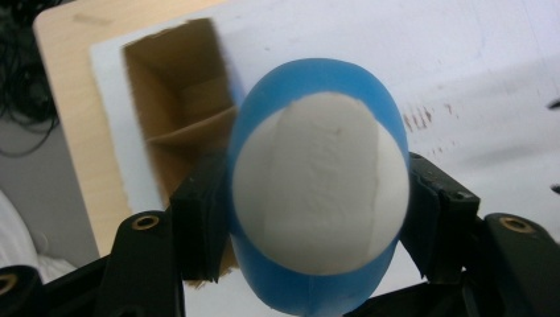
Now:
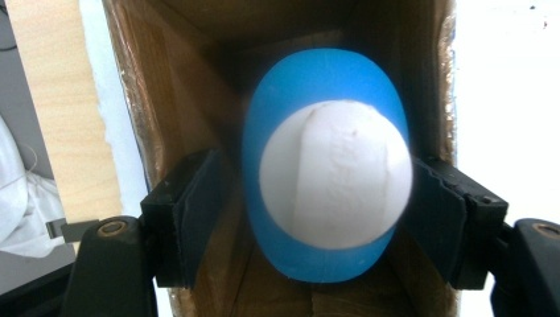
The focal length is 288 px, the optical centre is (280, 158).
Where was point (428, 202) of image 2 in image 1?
on the gripper
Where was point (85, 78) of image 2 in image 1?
[114, 171]
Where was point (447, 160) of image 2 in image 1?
on the gripper
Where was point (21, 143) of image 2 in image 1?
[34, 230]
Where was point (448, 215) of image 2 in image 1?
on the gripper
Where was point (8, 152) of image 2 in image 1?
[23, 240]
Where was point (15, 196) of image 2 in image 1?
hidden
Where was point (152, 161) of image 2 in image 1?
[165, 200]
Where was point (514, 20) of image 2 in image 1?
hidden
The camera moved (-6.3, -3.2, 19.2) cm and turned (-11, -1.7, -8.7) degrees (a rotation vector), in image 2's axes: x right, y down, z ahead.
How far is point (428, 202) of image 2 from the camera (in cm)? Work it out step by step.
Same point in image 1: it moves with the camera, so can't triangulate
Depth ≈ 7.9 cm
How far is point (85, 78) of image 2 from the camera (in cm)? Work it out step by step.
Same point in image 1: (114, 171)
Lens distortion: small
With the camera's turn undone = (114, 171) rotated by (11, 1.7, 8.7) degrees = (126, 91)
Parallax in x = 126 - 85 = 41 px
Pixels from centre = 126 - 280 = -154 px
Depth = (focal length * move right - pixels from centre * move ahead) / parallax = (288 * (-6.3) - (-154) * 19.2) / 41 = (-1814.4 - (-2956.8)) / 41 = 1142.4 / 41 = 27.9 cm
